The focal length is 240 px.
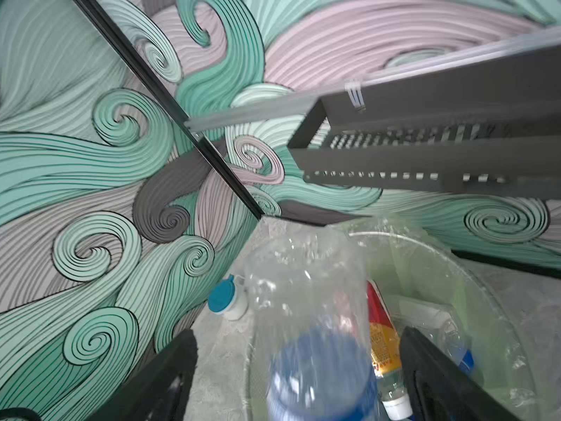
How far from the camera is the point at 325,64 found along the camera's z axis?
36.4 cm

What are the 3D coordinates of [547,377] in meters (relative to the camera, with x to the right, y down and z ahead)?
(0.397, 0.232, 0.325)

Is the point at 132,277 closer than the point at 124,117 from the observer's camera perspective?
No

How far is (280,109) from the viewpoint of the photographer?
18.35 inches

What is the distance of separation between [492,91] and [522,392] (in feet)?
0.872

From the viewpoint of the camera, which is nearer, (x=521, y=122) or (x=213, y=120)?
(x=521, y=122)

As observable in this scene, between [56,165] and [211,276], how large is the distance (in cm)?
49.8

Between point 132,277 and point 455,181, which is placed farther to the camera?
point 132,277

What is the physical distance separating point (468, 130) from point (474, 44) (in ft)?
0.292

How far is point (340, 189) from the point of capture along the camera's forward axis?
0.590 metres

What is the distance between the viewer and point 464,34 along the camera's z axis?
0.821 feet

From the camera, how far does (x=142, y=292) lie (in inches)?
27.52

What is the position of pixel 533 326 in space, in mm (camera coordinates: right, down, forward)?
(419, 180, 364)

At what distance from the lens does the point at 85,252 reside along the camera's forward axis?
1.963 feet

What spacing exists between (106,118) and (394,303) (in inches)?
27.97

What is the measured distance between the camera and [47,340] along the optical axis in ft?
1.869

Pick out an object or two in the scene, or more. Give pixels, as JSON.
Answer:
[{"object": "blue label", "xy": [321, 372]}]

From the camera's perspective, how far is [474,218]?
1.417 ft
